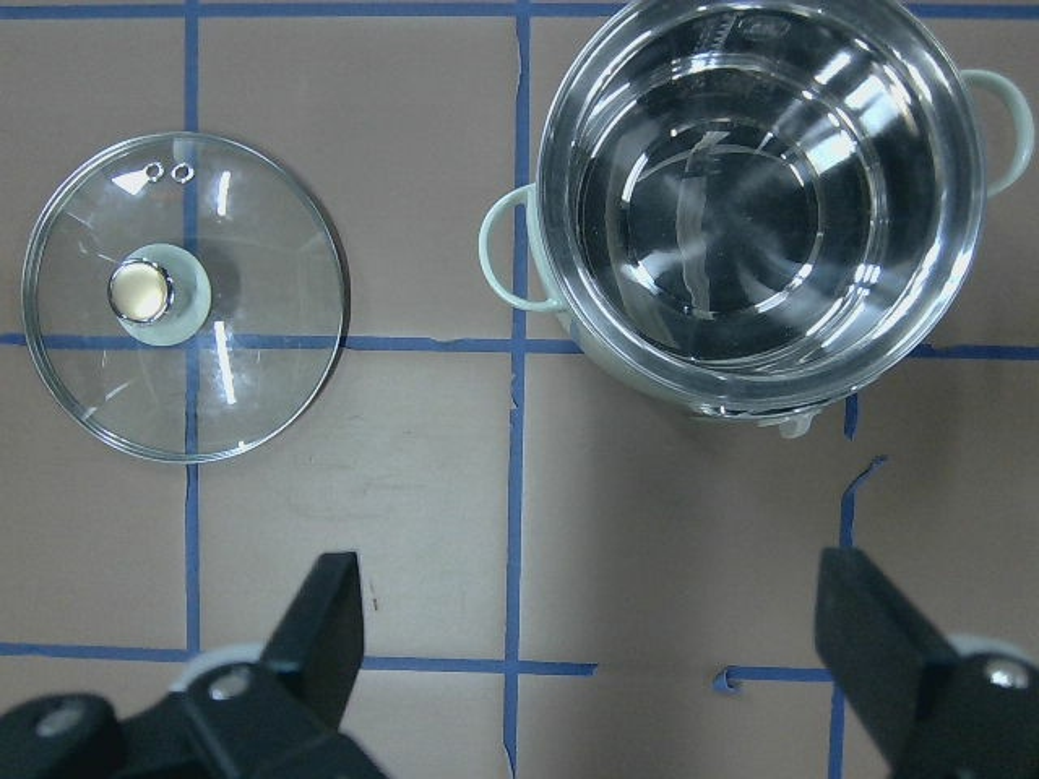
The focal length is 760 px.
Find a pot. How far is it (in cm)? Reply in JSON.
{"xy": [755, 202], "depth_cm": 49.3}
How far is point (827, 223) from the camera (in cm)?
49.2
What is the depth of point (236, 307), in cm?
55.5
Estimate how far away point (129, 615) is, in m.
0.570
